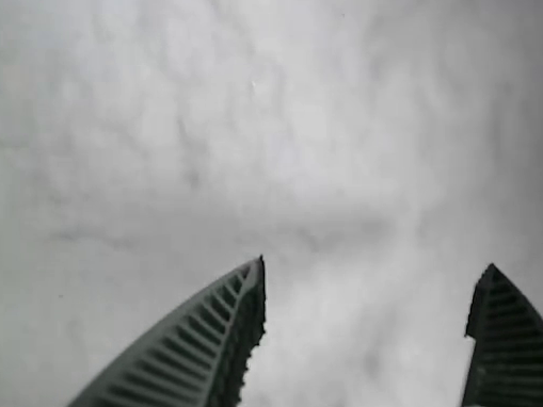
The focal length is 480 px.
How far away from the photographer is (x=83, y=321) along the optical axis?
0.15 metres

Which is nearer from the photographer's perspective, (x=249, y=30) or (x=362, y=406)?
(x=249, y=30)

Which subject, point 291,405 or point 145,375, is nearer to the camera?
point 145,375

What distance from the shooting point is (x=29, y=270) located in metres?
0.15

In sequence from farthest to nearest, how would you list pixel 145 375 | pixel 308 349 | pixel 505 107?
1. pixel 308 349
2. pixel 505 107
3. pixel 145 375

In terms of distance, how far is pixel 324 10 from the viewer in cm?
12.7

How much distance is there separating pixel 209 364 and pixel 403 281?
70mm

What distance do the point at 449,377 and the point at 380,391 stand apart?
0.02m

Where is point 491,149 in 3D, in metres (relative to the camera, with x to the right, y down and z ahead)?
(0.060, -0.015, 0.131)

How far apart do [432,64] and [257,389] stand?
108 millimetres

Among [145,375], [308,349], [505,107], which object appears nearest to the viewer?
[145,375]

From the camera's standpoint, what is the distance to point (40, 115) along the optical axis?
140 mm

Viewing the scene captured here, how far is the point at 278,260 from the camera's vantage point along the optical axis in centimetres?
14.3

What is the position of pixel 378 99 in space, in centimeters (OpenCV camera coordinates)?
(2.9, -2.8, 13.0)

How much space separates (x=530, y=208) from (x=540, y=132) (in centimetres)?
2.1

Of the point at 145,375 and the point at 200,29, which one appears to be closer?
the point at 145,375

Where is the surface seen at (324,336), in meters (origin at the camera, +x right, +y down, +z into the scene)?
(0.016, 0.040, 0.147)

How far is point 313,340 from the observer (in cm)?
14.8

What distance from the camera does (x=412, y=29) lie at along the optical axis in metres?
0.13

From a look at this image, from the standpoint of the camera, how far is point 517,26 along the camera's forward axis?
12.3 centimetres

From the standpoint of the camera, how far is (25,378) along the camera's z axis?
15.8 centimetres

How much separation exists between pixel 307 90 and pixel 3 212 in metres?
0.10

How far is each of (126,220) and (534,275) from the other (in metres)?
0.12
